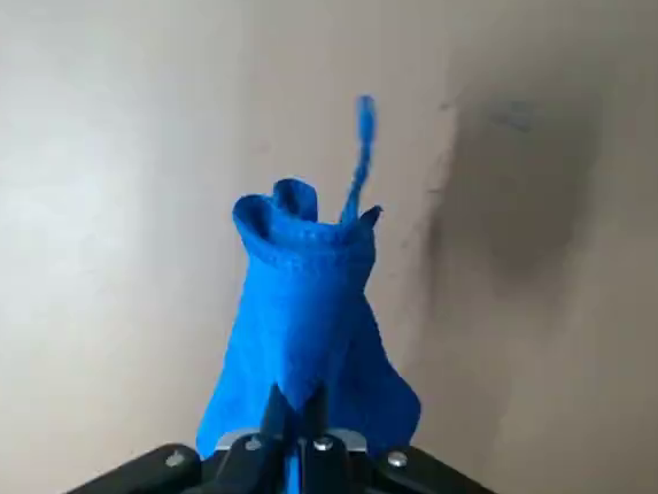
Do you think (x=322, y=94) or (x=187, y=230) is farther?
(x=187, y=230)

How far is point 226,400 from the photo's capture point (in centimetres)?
15.4

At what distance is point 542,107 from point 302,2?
0.548 ft

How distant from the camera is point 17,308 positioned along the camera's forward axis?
0.358 metres

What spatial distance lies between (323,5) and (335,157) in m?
0.094

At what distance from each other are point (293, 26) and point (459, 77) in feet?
0.363

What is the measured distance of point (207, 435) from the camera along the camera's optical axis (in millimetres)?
159

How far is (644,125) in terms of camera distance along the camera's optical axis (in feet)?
0.945

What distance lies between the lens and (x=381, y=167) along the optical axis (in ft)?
0.999

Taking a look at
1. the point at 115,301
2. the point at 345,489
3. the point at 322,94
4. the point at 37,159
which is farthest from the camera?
the point at 115,301

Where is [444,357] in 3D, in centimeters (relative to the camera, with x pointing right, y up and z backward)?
(9.1, -8.7, -34.9)

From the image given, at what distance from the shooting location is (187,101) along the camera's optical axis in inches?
11.76

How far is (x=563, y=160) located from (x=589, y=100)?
0.130 ft

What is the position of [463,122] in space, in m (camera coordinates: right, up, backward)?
(0.088, 0.082, -0.293)

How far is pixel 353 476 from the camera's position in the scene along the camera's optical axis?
0.097m

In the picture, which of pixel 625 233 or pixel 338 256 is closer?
pixel 338 256

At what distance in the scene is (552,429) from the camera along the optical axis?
0.367 metres

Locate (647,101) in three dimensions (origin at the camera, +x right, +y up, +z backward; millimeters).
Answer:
(203, 93, -284)

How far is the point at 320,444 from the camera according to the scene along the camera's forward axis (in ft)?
0.355

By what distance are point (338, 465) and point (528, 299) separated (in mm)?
273

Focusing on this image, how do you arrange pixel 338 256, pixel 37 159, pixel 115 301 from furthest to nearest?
pixel 115 301, pixel 37 159, pixel 338 256

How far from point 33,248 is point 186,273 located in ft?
0.397

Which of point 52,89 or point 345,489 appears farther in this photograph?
point 52,89
